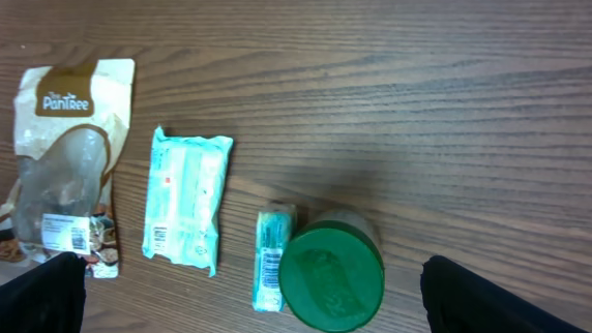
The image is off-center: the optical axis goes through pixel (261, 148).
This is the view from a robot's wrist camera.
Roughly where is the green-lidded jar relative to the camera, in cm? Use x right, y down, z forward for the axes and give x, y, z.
4.3, 7.4, 20.5
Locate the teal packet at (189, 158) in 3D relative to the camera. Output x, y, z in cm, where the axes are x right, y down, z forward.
-6.5, 1.0, 30.2
